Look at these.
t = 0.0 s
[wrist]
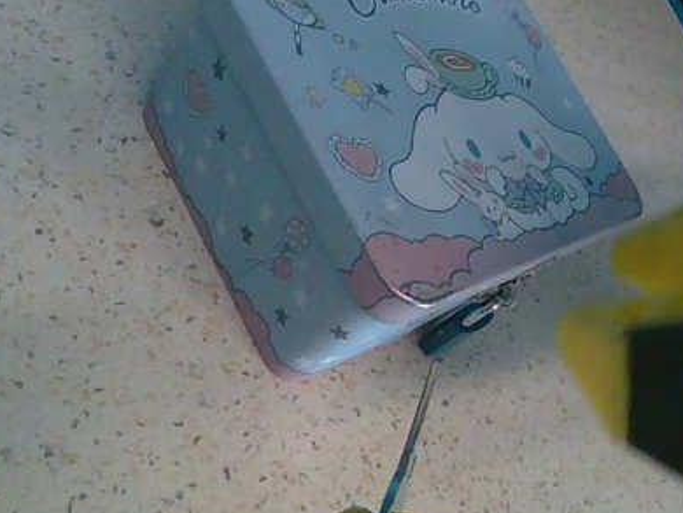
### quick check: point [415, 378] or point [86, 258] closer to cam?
Point [86, 258]

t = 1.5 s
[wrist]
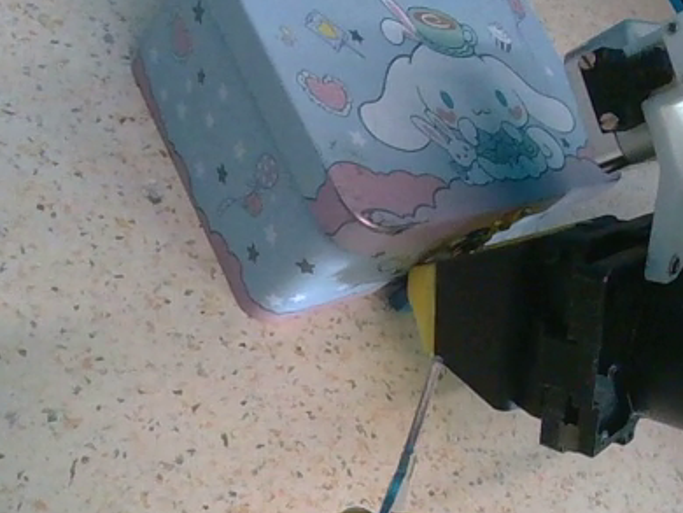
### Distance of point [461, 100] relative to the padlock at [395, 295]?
3.4 inches

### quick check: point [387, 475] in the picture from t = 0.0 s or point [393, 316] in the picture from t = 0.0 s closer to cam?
Point [393, 316] in the picture from t = 0.0 s

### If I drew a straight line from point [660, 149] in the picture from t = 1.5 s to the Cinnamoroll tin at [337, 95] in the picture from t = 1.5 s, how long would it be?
3.9 inches

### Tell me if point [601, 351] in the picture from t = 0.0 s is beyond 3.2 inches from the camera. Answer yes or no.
Yes

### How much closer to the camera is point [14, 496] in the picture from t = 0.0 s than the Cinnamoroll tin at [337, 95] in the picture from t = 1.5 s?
1.5 inches

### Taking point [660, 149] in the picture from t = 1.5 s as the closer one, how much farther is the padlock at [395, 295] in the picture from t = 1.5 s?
4.1 inches

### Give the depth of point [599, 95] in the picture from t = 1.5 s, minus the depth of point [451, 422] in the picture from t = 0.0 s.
-3.0 inches

